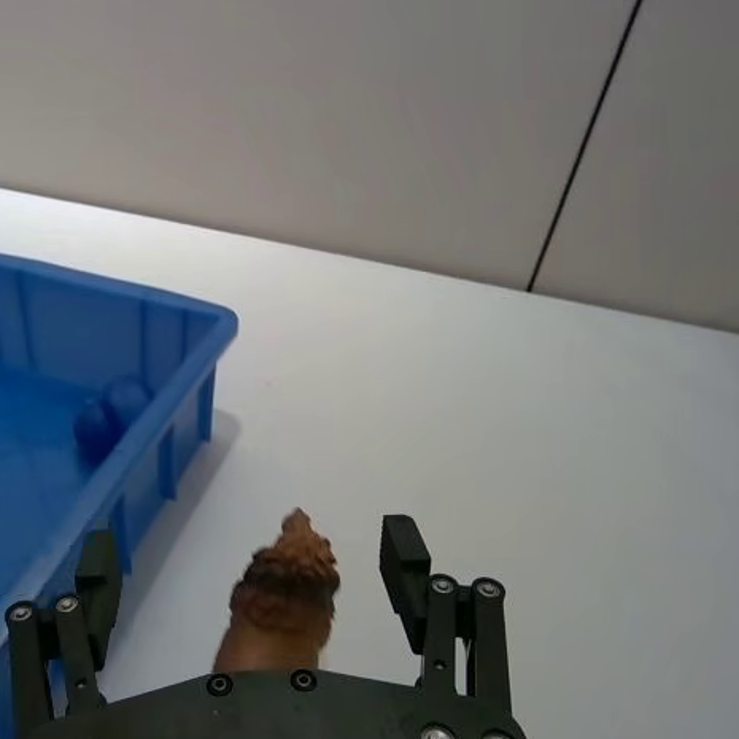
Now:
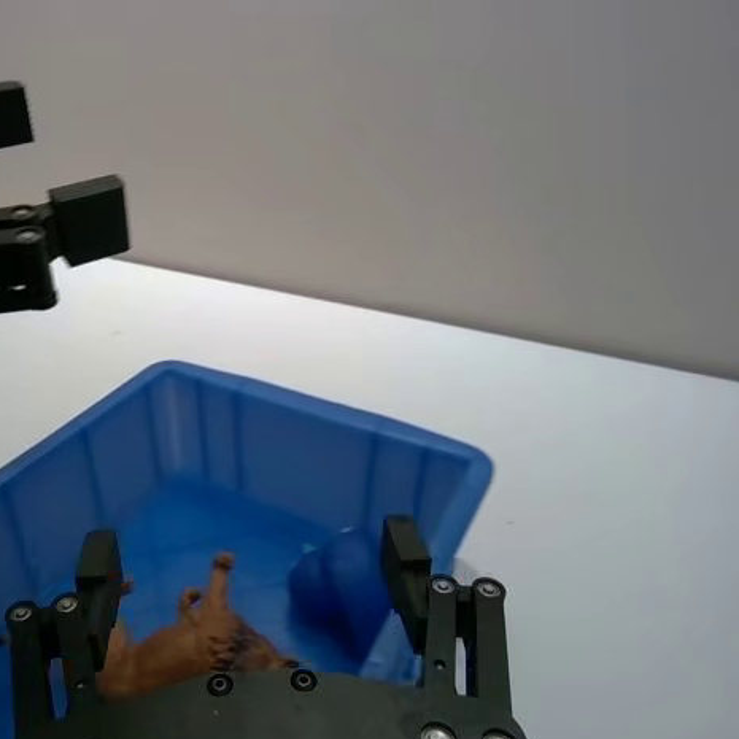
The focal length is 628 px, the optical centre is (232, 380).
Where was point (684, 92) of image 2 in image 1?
[405, 27]
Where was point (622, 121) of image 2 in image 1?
[362, 49]
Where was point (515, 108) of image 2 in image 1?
[278, 31]
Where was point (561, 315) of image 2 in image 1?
[325, 223]
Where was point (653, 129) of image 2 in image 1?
[386, 58]
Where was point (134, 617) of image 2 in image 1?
out of view
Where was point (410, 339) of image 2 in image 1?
[198, 245]
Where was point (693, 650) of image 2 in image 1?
[391, 459]
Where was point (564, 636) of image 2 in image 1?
[301, 459]
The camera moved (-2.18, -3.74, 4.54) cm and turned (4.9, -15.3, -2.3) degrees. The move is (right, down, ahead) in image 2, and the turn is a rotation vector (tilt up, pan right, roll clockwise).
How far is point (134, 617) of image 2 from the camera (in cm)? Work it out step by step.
Match in image 1: out of view, so can't triangulate
Depth: about 28.3 cm
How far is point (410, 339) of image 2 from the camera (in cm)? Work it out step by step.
Match in image 1: (198, 245)
Lens distortion: small
Corrected for the turn = (198, 245) rotated by (-4.9, 15.3, 2.3) degrees = (372, 300)
Disparity in y = 300 - 339 = -39 px
Pixels from centre = 300 - 380 = -80 px
Depth = (focal length * move down - pixels from centre * move ahead) / disparity = (628 * (-3.74) - (-80) * 4.54) / (-39) = (-2348.72 - (-363.2)) / (-39) = -1985.52 / (-39) = 50.9 cm
